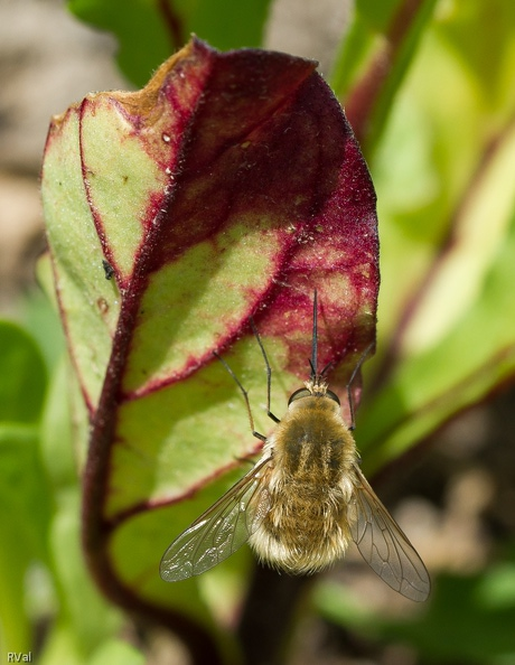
Measured in 3D, the distance from the large leaf at [195, 282] to point [119, 202] is 0.006m.
From the look of it, the large leaf at [195, 282] is 0.074m from the camera.
From the lens, point [119, 202] is about 0.072m away.
The z-distance from the camera to point [215, 90] is 0.065m.
